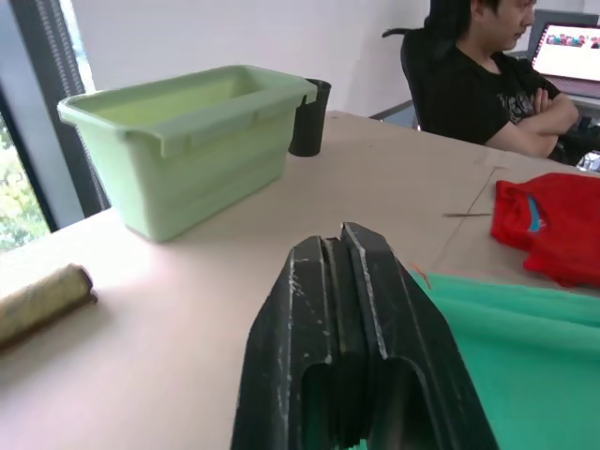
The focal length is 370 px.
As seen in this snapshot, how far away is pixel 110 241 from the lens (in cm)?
43.9

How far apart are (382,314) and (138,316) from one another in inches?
12.97

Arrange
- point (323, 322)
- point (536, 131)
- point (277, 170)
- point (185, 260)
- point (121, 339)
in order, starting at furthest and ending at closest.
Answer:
point (536, 131) → point (277, 170) → point (185, 260) → point (121, 339) → point (323, 322)

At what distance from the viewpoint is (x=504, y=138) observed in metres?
0.959

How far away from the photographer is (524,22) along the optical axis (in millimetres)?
912

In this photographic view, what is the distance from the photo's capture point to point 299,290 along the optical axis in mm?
66

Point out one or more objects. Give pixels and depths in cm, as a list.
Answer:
- brownish roll (41, 302): 30.6 cm
- person (487, 79): 96.1 cm

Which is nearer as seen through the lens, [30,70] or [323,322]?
[323,322]

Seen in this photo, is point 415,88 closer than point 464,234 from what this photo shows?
No

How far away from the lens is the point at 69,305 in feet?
1.072

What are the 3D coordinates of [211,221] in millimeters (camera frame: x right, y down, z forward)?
(-115, -1, 479)

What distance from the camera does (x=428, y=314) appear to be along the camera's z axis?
6.3 cm

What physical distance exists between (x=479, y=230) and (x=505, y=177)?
189 mm

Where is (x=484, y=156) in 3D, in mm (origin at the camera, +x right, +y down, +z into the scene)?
(345, -124, 689)

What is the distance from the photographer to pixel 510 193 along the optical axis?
52.0 centimetres

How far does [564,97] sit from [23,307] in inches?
49.63

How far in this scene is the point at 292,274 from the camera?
7.0 centimetres

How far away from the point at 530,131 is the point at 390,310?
1116 millimetres
